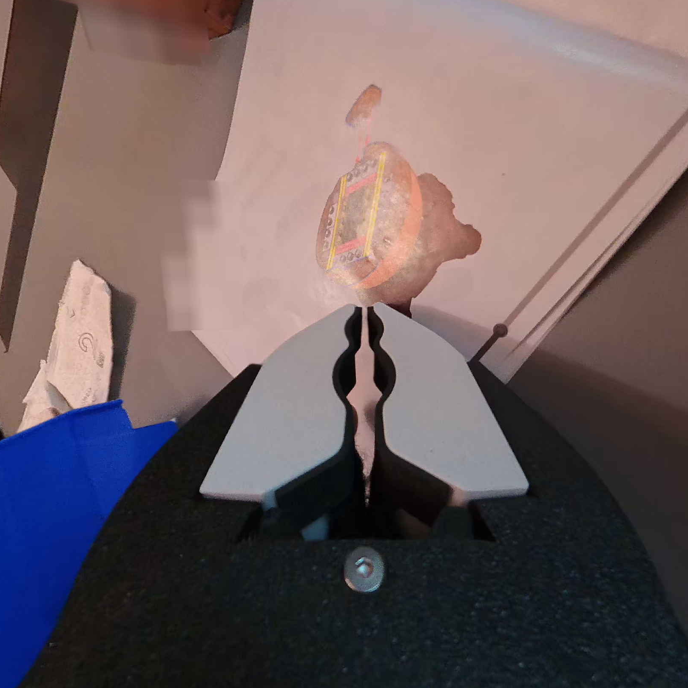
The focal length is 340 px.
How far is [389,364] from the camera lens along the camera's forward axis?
96 millimetres

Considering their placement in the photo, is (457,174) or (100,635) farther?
(457,174)

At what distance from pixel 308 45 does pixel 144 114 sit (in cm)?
13.9

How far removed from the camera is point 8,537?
14.7 cm

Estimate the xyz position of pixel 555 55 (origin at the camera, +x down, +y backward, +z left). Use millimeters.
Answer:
(-91, -101, -67)

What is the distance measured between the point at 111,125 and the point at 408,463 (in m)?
0.310

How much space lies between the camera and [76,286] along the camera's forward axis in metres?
0.289

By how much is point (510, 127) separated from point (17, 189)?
1.497ft

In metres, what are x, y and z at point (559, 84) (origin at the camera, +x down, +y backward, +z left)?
(-0.082, -0.101, -0.069)

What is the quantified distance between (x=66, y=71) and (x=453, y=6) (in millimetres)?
322

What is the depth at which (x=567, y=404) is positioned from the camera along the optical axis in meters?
0.109

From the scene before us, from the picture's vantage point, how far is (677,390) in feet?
0.305

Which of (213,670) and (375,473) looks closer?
(213,670)

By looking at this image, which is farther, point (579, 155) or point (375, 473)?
point (375, 473)

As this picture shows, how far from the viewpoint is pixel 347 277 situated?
5.96 inches

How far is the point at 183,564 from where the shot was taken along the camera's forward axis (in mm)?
57

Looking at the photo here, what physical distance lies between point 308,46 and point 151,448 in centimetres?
21.9

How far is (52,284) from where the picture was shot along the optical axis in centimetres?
32.8

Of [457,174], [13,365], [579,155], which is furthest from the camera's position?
[13,365]

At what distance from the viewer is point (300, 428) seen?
7.8 cm

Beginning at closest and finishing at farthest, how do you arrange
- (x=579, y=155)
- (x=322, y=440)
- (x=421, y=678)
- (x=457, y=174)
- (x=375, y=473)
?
(x=421, y=678) < (x=322, y=440) < (x=579, y=155) < (x=457, y=174) < (x=375, y=473)

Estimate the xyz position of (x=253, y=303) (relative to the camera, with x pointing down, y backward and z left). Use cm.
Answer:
(-2.2, -18.6, 4.7)

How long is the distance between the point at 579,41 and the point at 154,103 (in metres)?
0.235
